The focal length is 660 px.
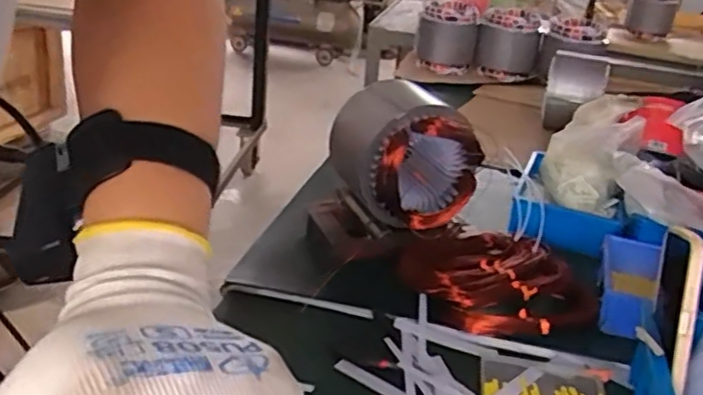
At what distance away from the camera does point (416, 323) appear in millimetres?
701

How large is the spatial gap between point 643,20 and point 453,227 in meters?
1.678

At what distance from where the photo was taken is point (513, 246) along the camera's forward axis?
0.798 m

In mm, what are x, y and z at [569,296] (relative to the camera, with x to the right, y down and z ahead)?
(259, 117, 764)

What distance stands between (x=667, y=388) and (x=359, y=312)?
324mm

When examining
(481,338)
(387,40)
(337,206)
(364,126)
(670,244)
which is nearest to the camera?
(670,244)

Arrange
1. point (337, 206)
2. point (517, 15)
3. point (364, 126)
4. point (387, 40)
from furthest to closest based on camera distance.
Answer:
point (387, 40) > point (517, 15) > point (337, 206) > point (364, 126)

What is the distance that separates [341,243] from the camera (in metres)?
0.808

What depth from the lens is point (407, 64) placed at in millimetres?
1800

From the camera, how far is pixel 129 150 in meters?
0.319

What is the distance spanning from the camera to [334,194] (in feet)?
2.914

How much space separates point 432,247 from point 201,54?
0.475 metres

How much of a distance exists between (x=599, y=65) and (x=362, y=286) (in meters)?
0.740

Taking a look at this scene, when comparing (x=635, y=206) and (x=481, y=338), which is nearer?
(x=481, y=338)

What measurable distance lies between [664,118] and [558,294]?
0.343 m

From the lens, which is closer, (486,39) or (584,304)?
(584,304)

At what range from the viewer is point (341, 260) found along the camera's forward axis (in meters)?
0.798

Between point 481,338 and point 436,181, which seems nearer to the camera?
point 481,338

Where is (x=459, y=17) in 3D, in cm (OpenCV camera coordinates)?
(26.8, -44.7, 158.5)

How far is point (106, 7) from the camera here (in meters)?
0.349

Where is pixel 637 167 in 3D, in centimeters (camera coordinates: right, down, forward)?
(36.9, -3.9, 81.4)

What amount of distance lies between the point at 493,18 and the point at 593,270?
3.181ft

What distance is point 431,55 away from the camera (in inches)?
66.50
